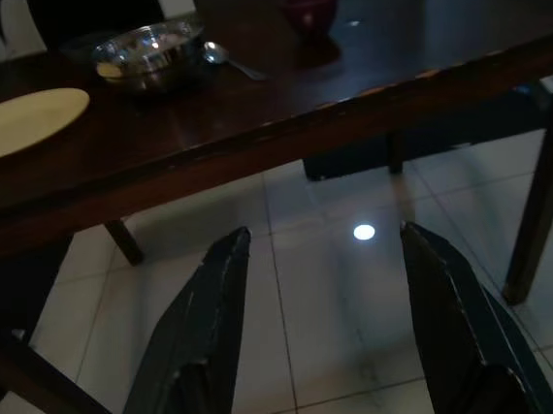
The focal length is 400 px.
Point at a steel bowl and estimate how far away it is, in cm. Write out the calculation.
Location: (153, 58)
Opposite edges: (97, 73), (203, 47)
Size in pixels = √((203 - 97)² + (73 - 47)²) = 109 px
Real size ≈ 14.6 cm
Distance from the camera = focal length · real size / size in pixels = 400 · 14.6 / 109 = 53.6 cm
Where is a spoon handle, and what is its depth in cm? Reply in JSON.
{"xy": [250, 73], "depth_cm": 56.5}
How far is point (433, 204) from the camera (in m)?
1.24
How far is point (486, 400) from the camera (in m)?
0.07
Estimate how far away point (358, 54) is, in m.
0.55
